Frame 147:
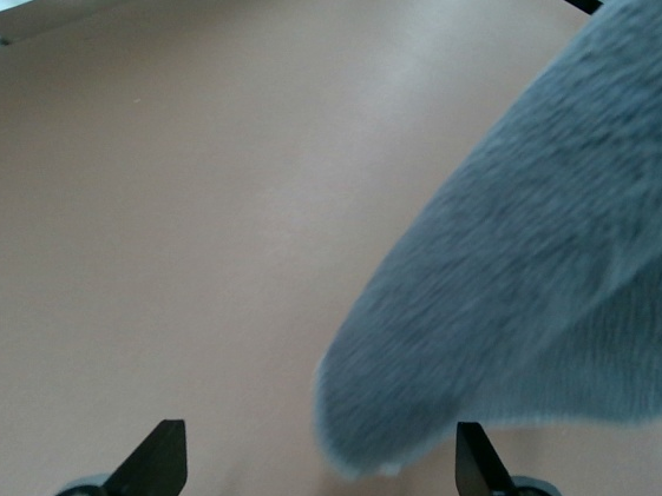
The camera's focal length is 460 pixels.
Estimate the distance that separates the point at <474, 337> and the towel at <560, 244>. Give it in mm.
The towel at <560, 244> lies at a distance from the point at <474, 337> of about 39mm.

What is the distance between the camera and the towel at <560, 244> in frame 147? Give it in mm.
The towel at <560, 244> in frame 147 is at a depth of 127mm.

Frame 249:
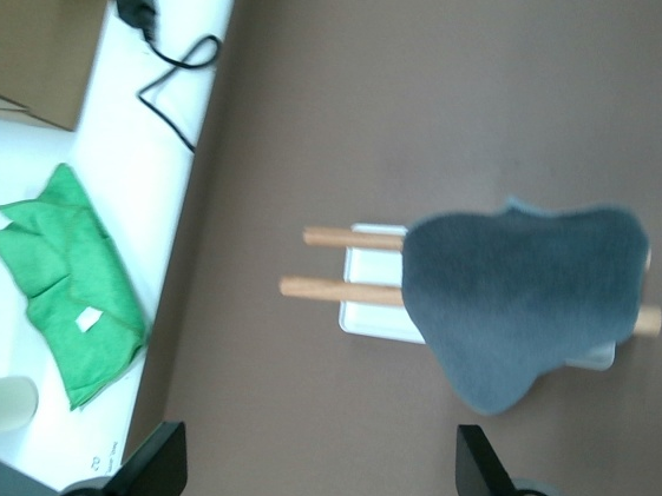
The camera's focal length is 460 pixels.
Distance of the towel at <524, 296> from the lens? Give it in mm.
The depth of the towel at <524, 296> is 260mm.

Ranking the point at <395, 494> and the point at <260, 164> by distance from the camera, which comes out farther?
Seen from the camera, of the point at <395, 494> and the point at <260, 164> the further one is the point at <260, 164>.

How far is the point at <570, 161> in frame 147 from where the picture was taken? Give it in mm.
Measured from the camera, the point at <570, 161> in frame 147 is 124mm away.

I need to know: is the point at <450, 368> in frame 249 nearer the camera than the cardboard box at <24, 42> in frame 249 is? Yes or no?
Yes.

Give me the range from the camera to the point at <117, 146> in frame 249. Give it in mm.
The camera is separated from the point at <117, 146> in frame 249 by 595mm.

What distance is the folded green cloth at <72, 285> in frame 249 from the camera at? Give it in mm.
The camera is separated from the folded green cloth at <72, 285> in frame 249 by 580mm.

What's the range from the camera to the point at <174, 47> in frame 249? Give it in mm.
Measured from the camera, the point at <174, 47> in frame 249 is 584mm away.

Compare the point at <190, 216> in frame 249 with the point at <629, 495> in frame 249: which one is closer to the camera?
Depth-wise, of the point at <190, 216> in frame 249 and the point at <629, 495> in frame 249, the nearer is the point at <629, 495> in frame 249.

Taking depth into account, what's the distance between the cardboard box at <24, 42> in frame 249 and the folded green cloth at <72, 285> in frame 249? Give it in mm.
The direct distance between the cardboard box at <24, 42> in frame 249 and the folded green cloth at <72, 285> in frame 249 works out to 290mm.

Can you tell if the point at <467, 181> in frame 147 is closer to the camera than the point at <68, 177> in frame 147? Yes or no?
Yes.

